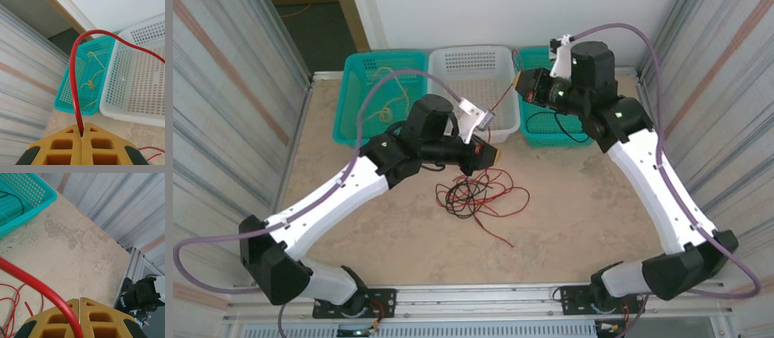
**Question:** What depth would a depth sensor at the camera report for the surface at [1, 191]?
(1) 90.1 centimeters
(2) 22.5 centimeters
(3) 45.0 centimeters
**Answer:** 3

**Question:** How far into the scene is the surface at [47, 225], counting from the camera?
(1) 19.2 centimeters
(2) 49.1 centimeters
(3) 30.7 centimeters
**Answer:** 2

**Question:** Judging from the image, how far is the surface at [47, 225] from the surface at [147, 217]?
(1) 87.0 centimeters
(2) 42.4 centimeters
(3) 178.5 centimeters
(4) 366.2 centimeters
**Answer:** 2

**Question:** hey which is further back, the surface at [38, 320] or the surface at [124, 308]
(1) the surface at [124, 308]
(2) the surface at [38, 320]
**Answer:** 1

